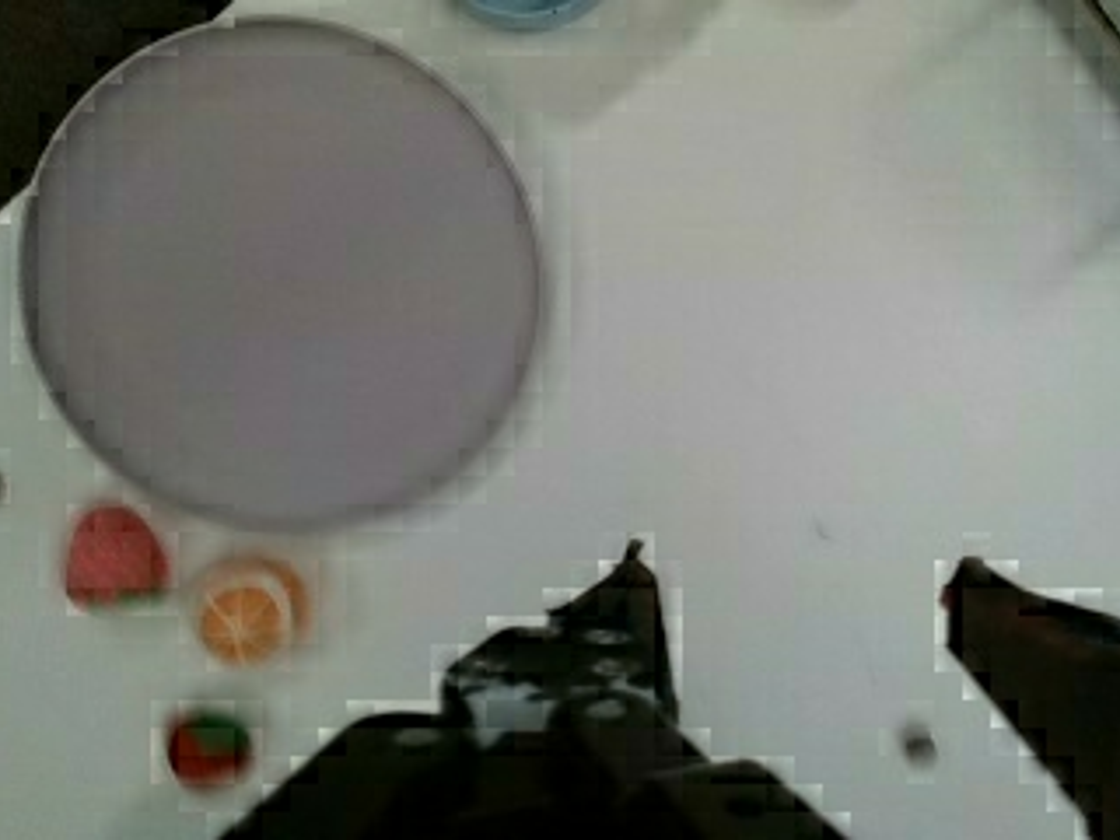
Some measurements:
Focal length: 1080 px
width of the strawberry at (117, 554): 4.6 centimeters
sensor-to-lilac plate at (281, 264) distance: 50.2 centimeters
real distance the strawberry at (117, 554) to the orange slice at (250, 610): 7.4 centimeters
